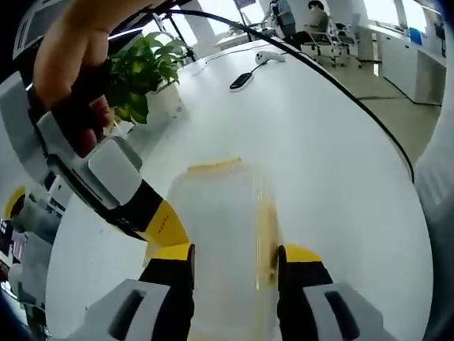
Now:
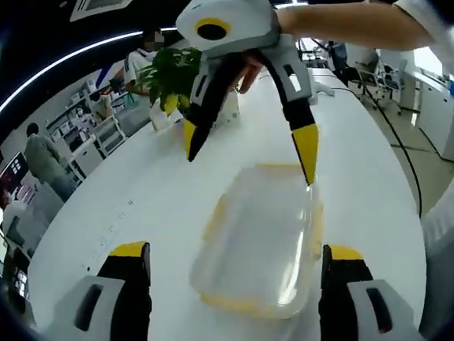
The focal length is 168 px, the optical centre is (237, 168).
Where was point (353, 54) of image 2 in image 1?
[301, 18]
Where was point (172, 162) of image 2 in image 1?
hidden
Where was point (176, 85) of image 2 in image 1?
[111, 98]
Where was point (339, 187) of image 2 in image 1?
[303, 168]
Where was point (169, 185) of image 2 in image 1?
hidden
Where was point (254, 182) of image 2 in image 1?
[205, 183]
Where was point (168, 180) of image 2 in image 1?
hidden
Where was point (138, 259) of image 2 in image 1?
on the gripper
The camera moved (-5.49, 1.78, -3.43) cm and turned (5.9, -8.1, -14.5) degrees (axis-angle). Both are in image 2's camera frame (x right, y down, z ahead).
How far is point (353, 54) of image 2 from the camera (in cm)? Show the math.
Same point in image 1: (301, 18)
Lens distortion: too large to triangulate
Depth ≈ 184.1 cm
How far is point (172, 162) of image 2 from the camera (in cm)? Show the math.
Same point in image 1: hidden, so can't triangulate
Depth ≈ 45.4 cm
